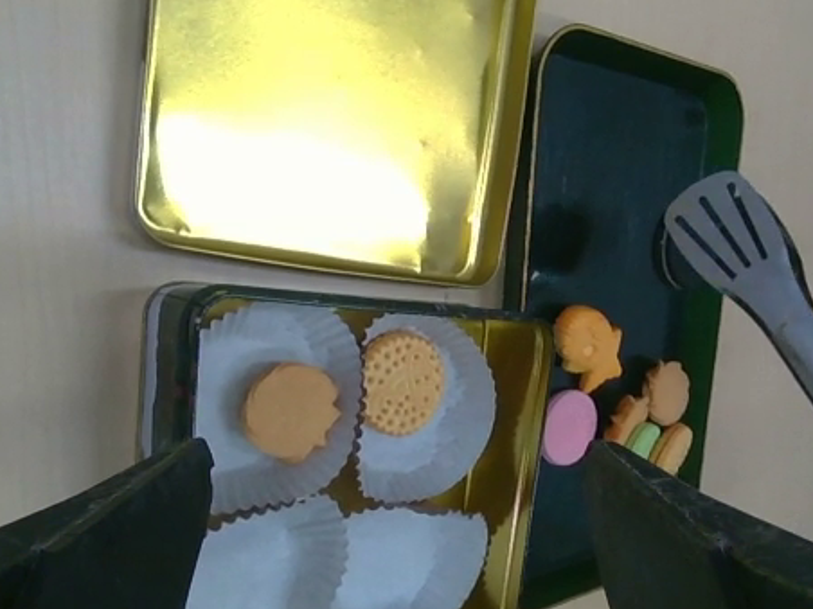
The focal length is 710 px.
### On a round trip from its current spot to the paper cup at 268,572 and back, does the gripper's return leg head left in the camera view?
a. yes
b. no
b.

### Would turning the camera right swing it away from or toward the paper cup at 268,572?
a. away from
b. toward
a.

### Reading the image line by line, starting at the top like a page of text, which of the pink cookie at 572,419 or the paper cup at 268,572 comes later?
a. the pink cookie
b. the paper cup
b.

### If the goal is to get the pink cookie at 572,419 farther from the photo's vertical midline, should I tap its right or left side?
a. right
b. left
b.

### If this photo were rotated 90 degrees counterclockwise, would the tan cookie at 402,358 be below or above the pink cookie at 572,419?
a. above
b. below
b.

